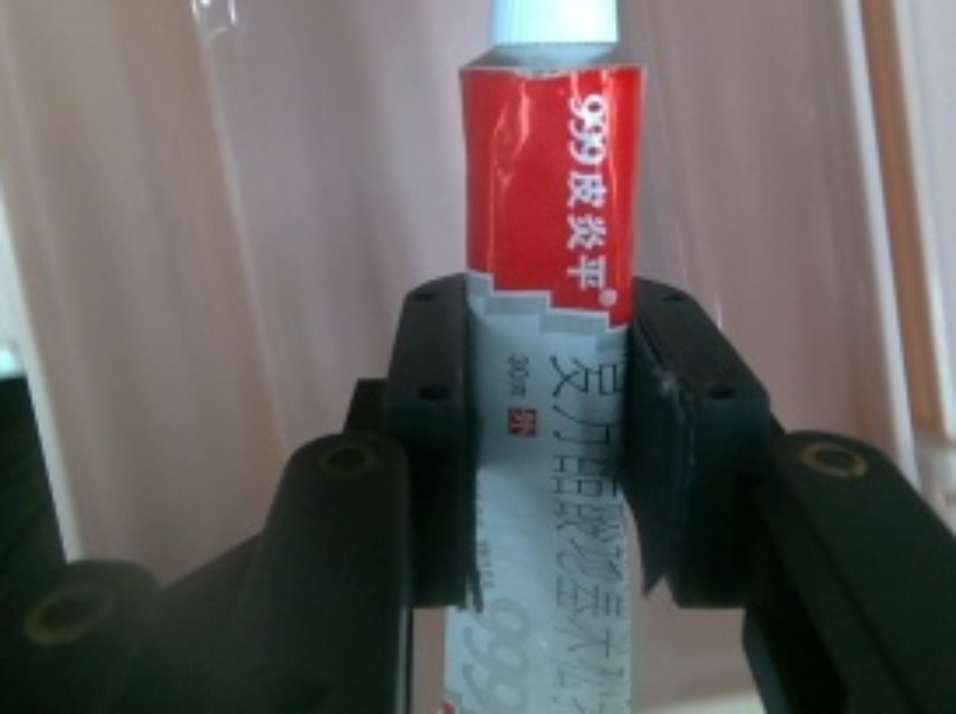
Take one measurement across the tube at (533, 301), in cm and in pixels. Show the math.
True span: about 1.8 cm
Endpoints: (471, 300), (629, 303)
Span in the image = sqrt((629 - 471)^2 + (303 - 300)^2) = 158 px
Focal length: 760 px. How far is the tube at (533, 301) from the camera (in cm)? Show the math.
Depth = focal length * true span / span in the image = 760 * 1.8 / 158 = 8.7 cm
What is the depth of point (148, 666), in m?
0.055
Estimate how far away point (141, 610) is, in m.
0.059
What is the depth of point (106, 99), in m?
0.181
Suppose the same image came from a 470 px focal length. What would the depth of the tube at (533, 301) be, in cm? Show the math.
Depth = focal length * true span / span in the image = 470 * 1.8 / 158 = 5.4 cm
